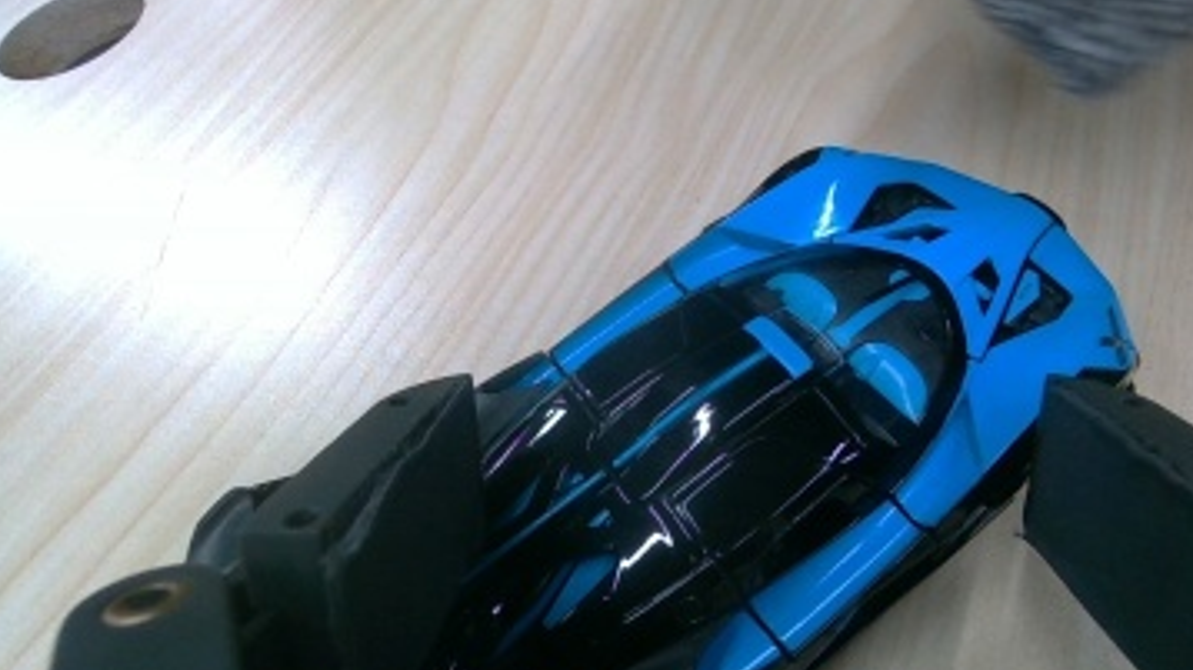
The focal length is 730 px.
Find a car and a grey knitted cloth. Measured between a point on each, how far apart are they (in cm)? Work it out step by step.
Car: at (758, 448), depth ~ 9.5 cm
Grey knitted cloth: at (1094, 21), depth ~ 12.9 cm
Gap across the image ~ 9.7 cm
Depth gap = 12.9 - 9.5 = 3.4 cm
Distance = sqrt(gap across the image**2 + depth gap**2) = sqrt(9.7**2 + 3.4**2) = 10.3 cm
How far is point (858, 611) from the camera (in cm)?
9.6
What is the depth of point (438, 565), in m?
0.08
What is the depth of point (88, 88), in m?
0.22
